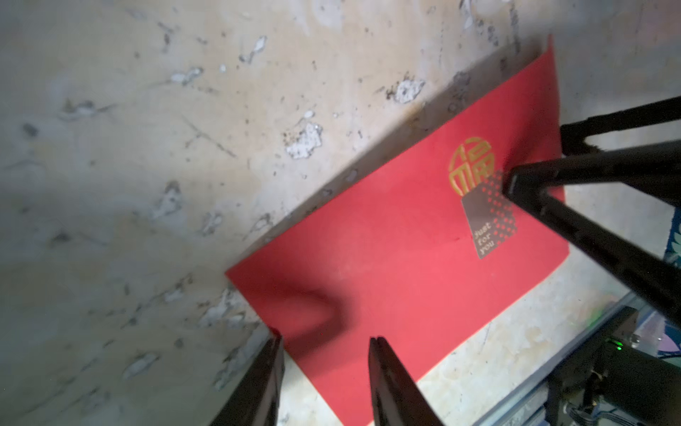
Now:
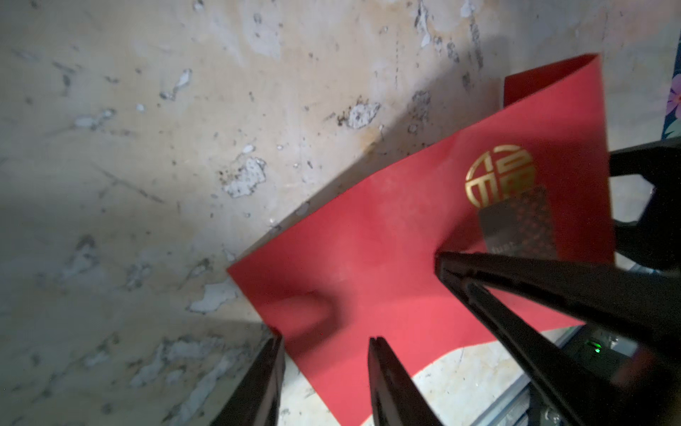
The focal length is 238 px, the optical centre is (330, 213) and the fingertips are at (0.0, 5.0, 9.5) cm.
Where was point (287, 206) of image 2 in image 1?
[339, 171]
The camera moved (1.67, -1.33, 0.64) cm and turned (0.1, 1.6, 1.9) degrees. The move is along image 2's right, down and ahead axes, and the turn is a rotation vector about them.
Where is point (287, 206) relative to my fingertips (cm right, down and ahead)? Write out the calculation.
Same point in image 1: (339, 171)
Lens distortion: small
Without the rotation = (339, 171) rotated by (-0.1, -1.6, -1.9) degrees = (331, 171)
Parallax in x = 331 - 287 = 44 px
Pixels from centre = 331 - 330 = 1 px
Depth = (focal length × move right - pixels from centre × move ahead) / parallax = (238 × 1.67 - 1 × 0.64) / 44 = (397.46 - 0.64) / 44 = 396.82 / 44 = 9.0 cm
Right of the camera = (x - centre x) × depth / focal length = (287 - 330) × 9.0 / 238 = -1.6 cm
Down from the camera = (y - centre y) × depth / focal length = (206 - 213) × 9.0 / 238 = -0.3 cm
Offset = (right, down, depth) - fingertips = (-1.6, -0.3, 9.0) - (0.0, 5.0, 9.5) = (-1.6, -5.3, -0.5) cm
Between the fingers? no
